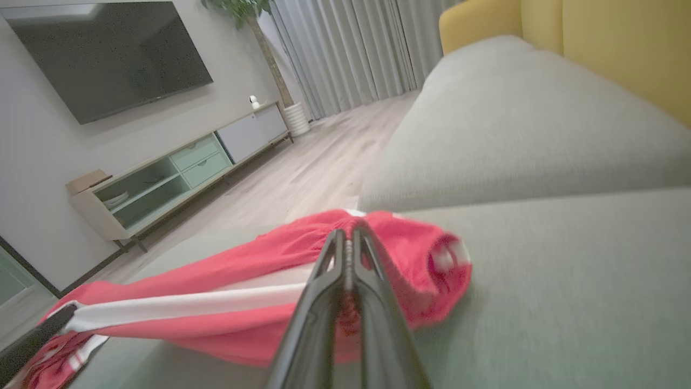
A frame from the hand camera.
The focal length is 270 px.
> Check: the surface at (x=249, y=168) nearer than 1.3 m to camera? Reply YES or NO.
NO
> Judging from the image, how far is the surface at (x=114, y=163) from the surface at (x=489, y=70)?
2.41 m
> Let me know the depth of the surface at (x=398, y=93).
3.40 m
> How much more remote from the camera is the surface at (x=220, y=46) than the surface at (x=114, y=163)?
0.84 m
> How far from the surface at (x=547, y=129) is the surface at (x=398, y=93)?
3.29 m
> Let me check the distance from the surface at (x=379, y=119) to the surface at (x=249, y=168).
1.42 m
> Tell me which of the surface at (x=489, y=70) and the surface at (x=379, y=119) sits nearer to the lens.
the surface at (x=489, y=70)
